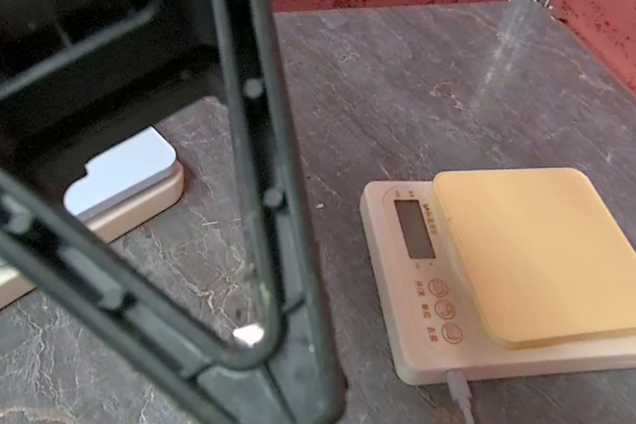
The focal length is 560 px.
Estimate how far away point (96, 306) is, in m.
0.07
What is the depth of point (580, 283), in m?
0.35
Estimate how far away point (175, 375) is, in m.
0.08
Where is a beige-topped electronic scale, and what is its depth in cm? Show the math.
Position in the image: (513, 280)
Opposite edges: (508, 170), (525, 375)
Apparent span = √((525 - 508)² + (375 - 170)²) = 206 px
True span ≈ 13.6 cm
Depth = focal length · true span / apparent span = 560 · 13.6 / 206 = 37.0 cm
